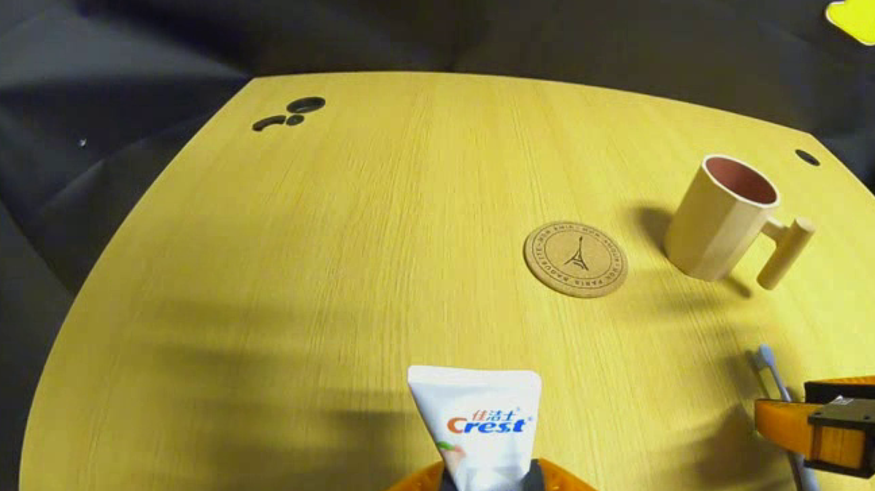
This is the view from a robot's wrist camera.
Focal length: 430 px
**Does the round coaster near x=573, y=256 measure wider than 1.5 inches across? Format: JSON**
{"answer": true}

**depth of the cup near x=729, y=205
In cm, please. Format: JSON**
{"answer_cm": 31.3}

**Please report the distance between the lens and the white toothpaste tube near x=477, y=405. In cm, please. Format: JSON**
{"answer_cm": 11.7}

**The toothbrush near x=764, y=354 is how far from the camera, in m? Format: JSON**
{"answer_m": 0.311}

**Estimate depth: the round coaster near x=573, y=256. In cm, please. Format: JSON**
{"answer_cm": 37.3}

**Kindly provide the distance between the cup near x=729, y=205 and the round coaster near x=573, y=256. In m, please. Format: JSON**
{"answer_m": 0.145}

